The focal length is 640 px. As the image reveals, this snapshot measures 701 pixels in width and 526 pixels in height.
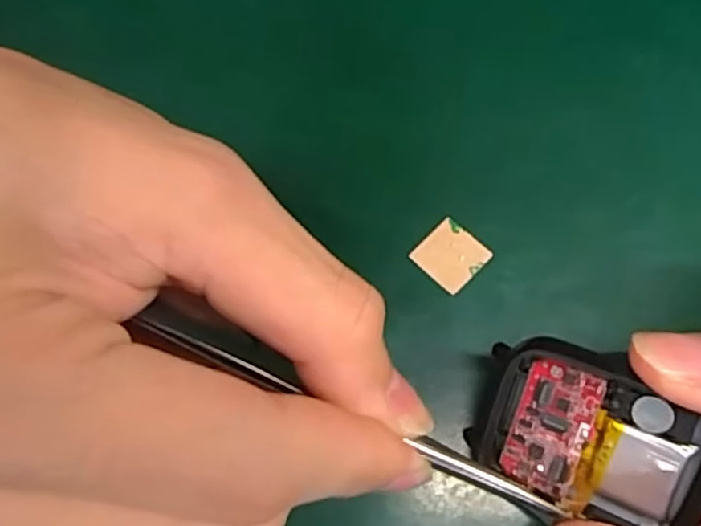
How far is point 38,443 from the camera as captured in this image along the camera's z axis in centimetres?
7.9

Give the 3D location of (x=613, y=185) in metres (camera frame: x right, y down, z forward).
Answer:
(0.069, -0.021, 0.169)

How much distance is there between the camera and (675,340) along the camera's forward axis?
4.76 inches

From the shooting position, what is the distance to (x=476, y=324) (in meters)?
0.158

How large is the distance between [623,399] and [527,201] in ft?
0.194

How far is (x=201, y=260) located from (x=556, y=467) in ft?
0.281

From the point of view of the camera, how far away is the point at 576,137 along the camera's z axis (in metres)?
0.173

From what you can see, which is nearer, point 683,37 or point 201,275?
point 201,275

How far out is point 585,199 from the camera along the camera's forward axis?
6.62 inches

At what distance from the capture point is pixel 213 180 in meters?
0.111

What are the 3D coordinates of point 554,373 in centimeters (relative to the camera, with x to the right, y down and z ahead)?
(4.2, 2.2, 13.3)

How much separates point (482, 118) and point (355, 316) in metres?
0.087

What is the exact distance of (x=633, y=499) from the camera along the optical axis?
0.134 metres

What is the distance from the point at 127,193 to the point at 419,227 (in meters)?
0.082

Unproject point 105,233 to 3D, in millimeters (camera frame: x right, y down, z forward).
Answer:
(-42, -5, 107)

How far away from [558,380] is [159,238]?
3.31 inches

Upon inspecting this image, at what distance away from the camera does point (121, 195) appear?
108mm

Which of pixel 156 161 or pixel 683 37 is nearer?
pixel 156 161

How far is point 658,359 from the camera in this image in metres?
0.119
